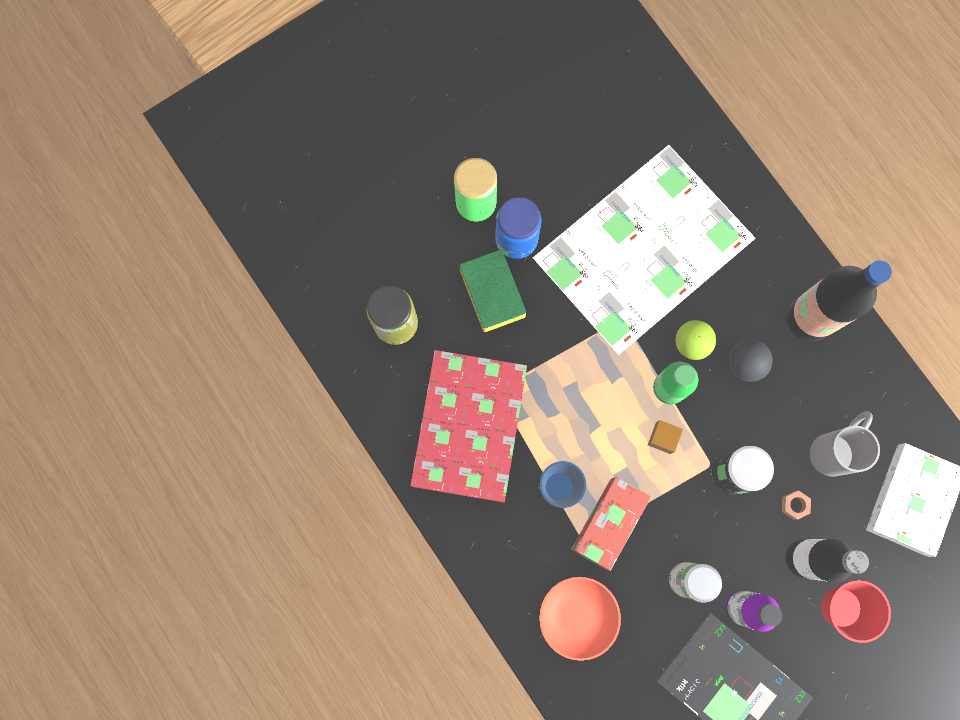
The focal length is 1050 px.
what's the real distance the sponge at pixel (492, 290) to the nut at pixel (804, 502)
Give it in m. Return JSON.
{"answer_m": 0.58}
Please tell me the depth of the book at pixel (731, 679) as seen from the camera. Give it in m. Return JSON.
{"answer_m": 1.58}
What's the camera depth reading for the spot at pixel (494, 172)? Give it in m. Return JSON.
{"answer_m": 1.60}
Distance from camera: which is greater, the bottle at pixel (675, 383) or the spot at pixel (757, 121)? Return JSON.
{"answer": "spot at pixel (757, 121)"}
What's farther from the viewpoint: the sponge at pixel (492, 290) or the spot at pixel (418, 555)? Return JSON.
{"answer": "spot at pixel (418, 555)"}
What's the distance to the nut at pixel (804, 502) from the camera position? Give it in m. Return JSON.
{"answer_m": 1.62}
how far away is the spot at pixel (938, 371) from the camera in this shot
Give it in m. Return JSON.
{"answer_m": 2.35}
